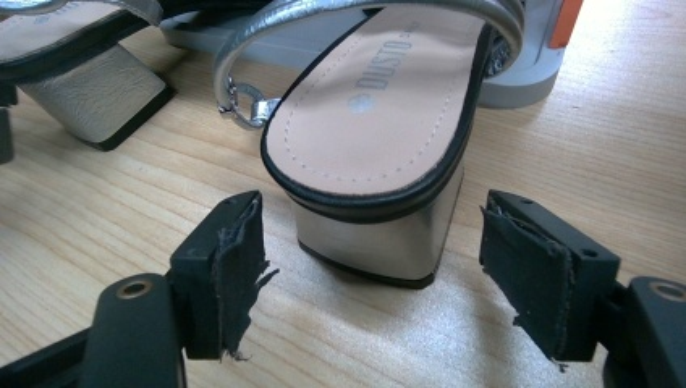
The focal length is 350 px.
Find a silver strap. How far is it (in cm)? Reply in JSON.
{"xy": [505, 16], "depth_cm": 8.5}
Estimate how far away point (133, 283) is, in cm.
6.4
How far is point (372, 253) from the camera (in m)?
0.11
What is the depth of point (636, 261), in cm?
11.0
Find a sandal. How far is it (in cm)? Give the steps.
Position in the image: (368, 125)
Opposite edges: (218, 54), (463, 147)
Apparent span = sqrt((463 - 218)**2 + (147 - 54)**2) = 262 px
Physical span ~ 7.0 cm
Depth = focal length * physical span / apparent span = 350 * 7.0 / 262 = 9.4 cm
